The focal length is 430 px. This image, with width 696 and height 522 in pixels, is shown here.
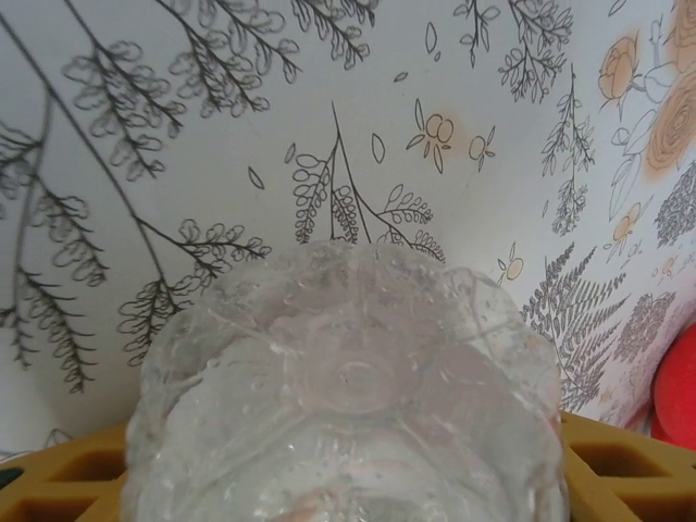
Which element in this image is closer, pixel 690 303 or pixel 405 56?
pixel 405 56

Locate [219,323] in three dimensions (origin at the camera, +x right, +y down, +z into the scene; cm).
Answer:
(-2.0, 1.0, 7.0)

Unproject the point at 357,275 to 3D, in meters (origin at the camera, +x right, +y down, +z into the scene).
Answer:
(0.003, 0.003, 0.077)

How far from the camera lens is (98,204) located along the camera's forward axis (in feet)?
0.215

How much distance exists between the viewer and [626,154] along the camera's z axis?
0.149m

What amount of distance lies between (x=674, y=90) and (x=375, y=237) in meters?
0.128

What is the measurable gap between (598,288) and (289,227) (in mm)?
162

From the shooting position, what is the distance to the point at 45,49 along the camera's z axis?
0.178 ft

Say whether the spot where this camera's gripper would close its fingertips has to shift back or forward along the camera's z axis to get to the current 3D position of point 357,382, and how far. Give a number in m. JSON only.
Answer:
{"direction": "back", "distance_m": 0.032}

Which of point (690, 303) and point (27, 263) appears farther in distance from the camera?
point (690, 303)

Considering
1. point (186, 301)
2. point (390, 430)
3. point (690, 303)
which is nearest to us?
point (390, 430)

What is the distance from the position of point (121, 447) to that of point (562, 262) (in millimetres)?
151

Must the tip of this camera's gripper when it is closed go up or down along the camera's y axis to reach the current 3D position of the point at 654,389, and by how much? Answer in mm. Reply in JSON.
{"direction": "down", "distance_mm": 68}

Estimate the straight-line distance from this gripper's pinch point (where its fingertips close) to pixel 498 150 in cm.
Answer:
7.6

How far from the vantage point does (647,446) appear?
0.067 metres

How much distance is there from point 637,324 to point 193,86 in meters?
0.270

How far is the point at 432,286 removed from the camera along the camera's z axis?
0.076 metres

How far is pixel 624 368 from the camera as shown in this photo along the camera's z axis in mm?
269

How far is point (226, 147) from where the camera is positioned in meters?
0.072

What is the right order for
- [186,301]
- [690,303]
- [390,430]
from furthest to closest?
[690,303] > [186,301] > [390,430]

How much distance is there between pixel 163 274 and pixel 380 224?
4.8cm

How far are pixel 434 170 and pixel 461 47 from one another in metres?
0.026

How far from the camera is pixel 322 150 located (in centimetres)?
8.3

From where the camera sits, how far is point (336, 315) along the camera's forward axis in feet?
0.231

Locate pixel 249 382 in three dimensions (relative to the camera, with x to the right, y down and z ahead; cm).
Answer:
(-1.4, 1.7, 6.2)

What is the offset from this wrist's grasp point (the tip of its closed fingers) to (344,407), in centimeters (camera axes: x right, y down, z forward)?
(-0.2, -1.5, -3.4)

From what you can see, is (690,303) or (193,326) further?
(690,303)
